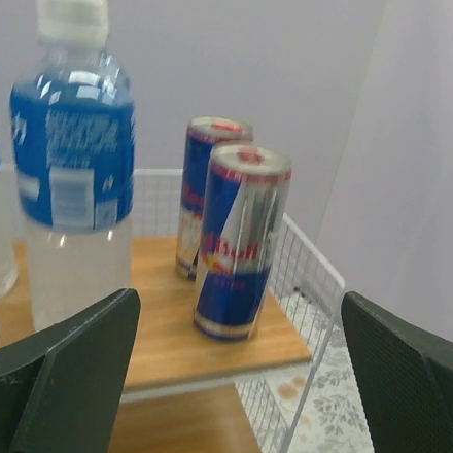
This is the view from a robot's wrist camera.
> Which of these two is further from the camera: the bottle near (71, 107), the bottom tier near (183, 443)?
bottom tier
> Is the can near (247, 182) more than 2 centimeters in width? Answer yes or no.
Yes
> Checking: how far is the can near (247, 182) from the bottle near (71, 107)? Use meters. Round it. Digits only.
0.10
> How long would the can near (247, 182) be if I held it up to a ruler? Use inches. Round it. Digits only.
5
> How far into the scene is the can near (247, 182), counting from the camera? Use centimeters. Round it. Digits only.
24
